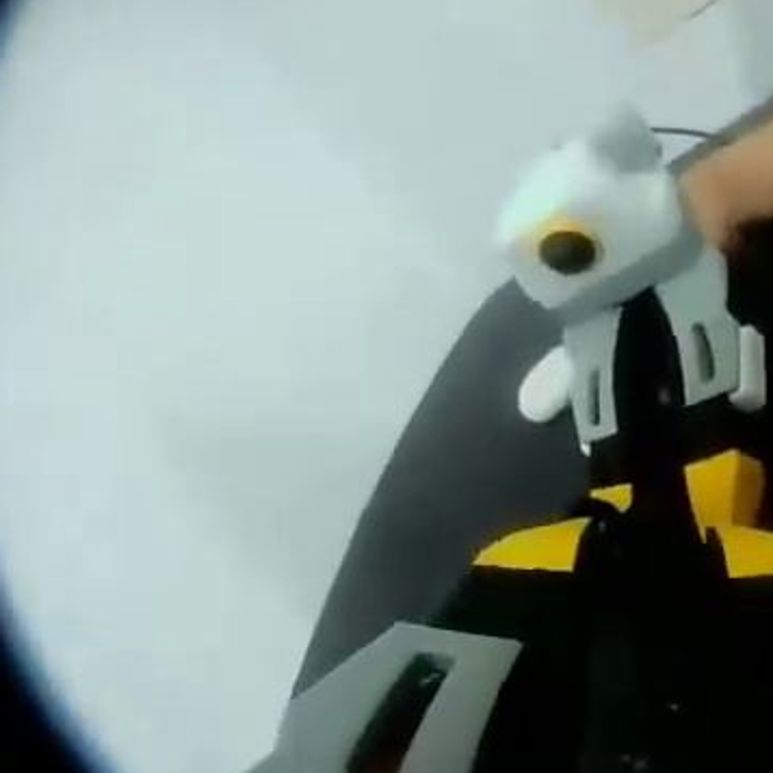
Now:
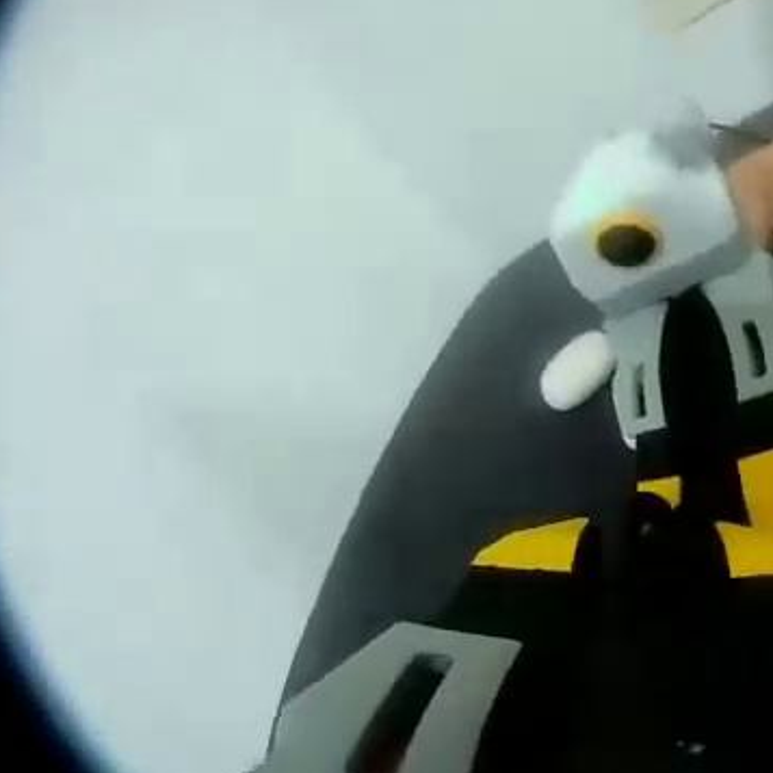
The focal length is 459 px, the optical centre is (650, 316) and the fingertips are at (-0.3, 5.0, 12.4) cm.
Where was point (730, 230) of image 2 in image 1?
[675, 231]
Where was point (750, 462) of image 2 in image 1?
[697, 467]
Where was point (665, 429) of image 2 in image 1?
[618, 436]
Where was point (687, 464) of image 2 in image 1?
[637, 471]
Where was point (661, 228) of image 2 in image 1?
[601, 233]
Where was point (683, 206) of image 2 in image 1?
[624, 210]
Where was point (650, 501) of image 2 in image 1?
[602, 508]
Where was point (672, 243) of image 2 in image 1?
[614, 247]
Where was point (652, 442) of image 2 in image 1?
[606, 449]
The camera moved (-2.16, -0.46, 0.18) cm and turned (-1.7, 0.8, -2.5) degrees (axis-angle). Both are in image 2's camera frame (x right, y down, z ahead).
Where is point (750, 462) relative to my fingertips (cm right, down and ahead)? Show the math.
Same point in image 1: (697, 467)
Lens distortion: small
Corrected for the turn = (697, 467) rotated by (1.7, -0.8, 2.5) degrees = (684, 454)
Shift in x = 684 - 750 = -66 px
Pixels from centre = 684 - 650 = 34 px
Depth = (focal length * move right - pixels from centre * move ahead) / shift = (459 * (-2.16) - 34 * 0.18) / (-66) = (-991.44 - 6.12) / (-66) = -997.56 / (-66) = 15.1 cm
Right of the camera ≈ 3.5 cm
Down from the camera ≈ 5.1 cm
Offset = (right, down, depth) - fingertips = (3.5, 5.1, 15.1) - (-0.3, 5.0, 12.4) = (3.8, 0.1, 2.7) cm
Between the fingers? no
